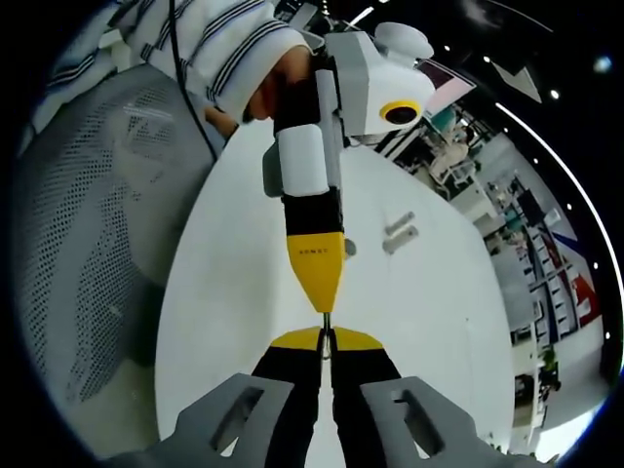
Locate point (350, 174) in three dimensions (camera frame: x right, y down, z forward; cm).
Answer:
(5.9, -13.5, 42.0)

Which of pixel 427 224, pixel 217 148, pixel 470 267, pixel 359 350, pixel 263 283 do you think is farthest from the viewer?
pixel 470 267

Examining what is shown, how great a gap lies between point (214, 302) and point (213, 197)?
12.9cm

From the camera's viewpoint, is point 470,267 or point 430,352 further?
point 470,267

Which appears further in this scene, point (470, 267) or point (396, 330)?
point (470, 267)

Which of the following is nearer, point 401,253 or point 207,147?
point 207,147

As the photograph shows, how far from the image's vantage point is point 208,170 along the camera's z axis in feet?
0.81

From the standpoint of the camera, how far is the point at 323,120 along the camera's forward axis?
8.3 cm

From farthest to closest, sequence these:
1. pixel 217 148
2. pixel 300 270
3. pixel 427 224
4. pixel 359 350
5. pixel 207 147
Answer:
pixel 427 224 → pixel 217 148 → pixel 207 147 → pixel 300 270 → pixel 359 350

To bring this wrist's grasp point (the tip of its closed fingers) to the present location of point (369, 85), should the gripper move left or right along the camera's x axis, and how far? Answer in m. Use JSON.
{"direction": "right", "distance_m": 0.021}

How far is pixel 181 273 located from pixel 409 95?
0.781 ft

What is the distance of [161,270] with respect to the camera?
0.522 ft

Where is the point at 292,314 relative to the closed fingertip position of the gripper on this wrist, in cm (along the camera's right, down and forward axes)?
(-3.7, 2.0, 8.3)

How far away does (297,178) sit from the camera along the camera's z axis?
0.09m

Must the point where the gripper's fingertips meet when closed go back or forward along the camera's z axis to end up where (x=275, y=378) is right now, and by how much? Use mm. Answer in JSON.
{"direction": "back", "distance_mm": 67}

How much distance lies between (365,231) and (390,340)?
182mm

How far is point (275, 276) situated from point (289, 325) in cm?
5.6

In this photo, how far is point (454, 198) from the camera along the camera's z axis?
2.99m

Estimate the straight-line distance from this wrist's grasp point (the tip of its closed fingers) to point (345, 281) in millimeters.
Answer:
146

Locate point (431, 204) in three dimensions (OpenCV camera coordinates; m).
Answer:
(0.360, -0.111, 0.609)

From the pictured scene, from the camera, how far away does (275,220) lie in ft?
0.85

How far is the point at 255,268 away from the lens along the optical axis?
0.21m

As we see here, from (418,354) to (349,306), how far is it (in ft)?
0.51

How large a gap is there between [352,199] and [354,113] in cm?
25.9

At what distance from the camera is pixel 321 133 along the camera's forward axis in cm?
8.2

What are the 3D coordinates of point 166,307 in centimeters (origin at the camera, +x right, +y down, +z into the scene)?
(-14.5, 6.5, 14.3)

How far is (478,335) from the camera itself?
0.40 meters
